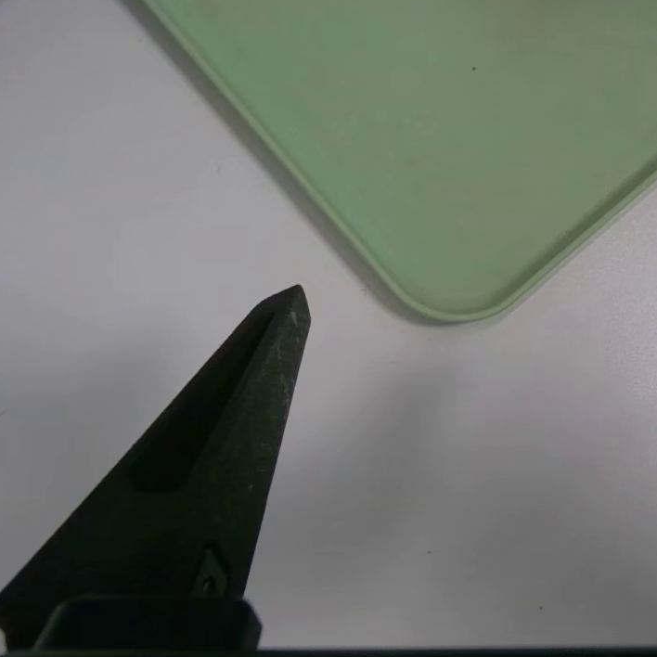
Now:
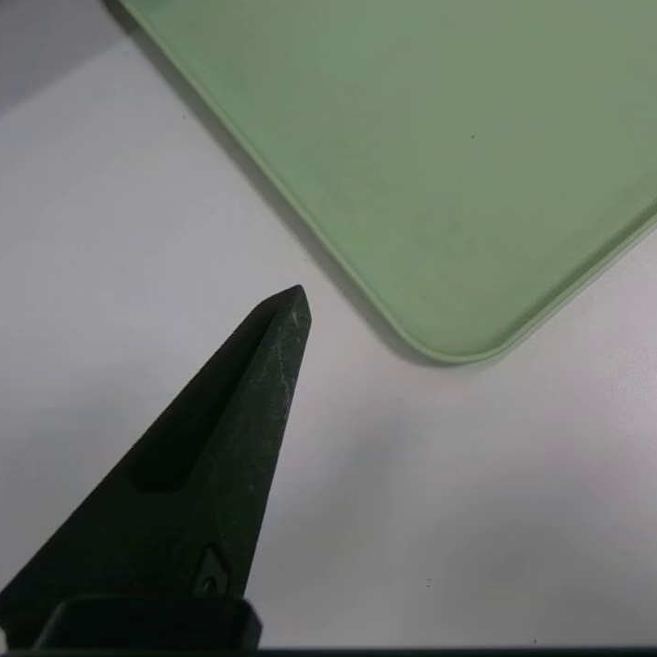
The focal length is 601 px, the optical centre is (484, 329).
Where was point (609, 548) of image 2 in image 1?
[618, 517]
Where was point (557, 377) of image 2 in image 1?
[564, 336]
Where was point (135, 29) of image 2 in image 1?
out of view
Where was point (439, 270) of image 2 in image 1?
[435, 220]
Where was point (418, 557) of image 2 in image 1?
[417, 527]
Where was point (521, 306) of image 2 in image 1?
[526, 259]
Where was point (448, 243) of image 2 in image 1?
[445, 190]
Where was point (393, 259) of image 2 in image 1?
[385, 208]
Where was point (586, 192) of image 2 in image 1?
[596, 132]
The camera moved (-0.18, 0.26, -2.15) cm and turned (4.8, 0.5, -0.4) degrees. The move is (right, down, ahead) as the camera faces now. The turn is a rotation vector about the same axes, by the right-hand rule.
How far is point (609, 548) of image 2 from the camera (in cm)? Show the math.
In image 1: (618, 517)
Lens distortion: small
Corrected for the turn = (618, 517) rotated by (-4.8, -0.5, 0.4) degrees = (615, 574)
Shift in y = 574 - 548 = 26 px
Pixels from centre = 574 - 329 = 245 px
Depth = (focal length × move down - pixels from centre × move ahead) / shift = (601 × 0.26 - 245 × (-2.15)) / 26 = (156.26 - (-526.75)) / 26 = 683.01 / 26 = 26.3 cm
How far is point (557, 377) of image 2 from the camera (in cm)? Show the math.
In image 1: (564, 336)
Lens distortion: small
Corrected for the turn = (564, 336) rotated by (-4.8, -0.5, 0.4) degrees = (559, 387)
Shift in y = 387 - 377 = 10 px
Pixels from centre = 387 - 329 = 58 px
Depth = (focal length × move down - pixels from centre × move ahead) / shift = (601 × 0.26 - 58 × (-2.15)) / 10 = (156.26 - (-124.7)) / 10 = 280.96 / 10 = 28.1 cm
